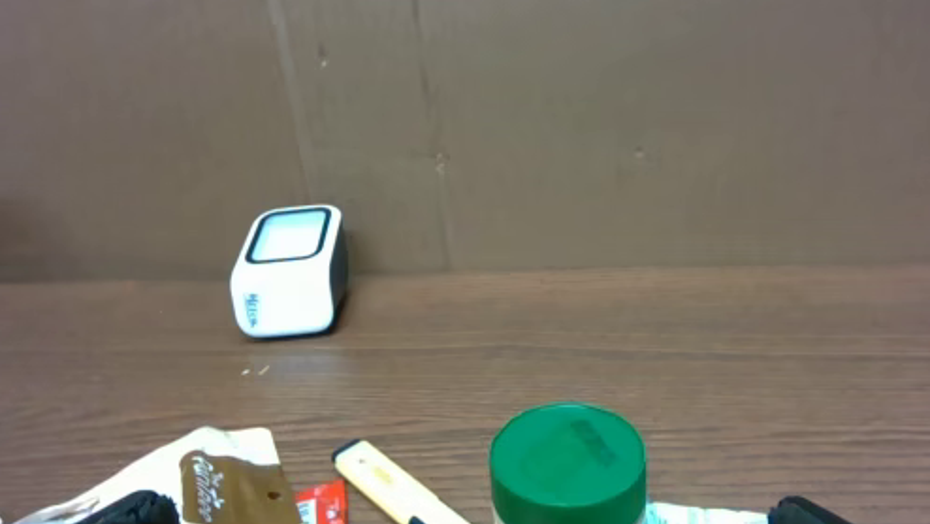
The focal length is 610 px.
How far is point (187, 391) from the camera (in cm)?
49.0
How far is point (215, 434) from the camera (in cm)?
40.0
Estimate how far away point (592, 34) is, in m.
0.531
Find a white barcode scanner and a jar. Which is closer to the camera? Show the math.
White barcode scanner: at (288, 272), depth: about 53.2 cm
Jar: at (569, 455), depth: about 25.1 cm
Depths: 25.1 < 53.2
Closer: jar
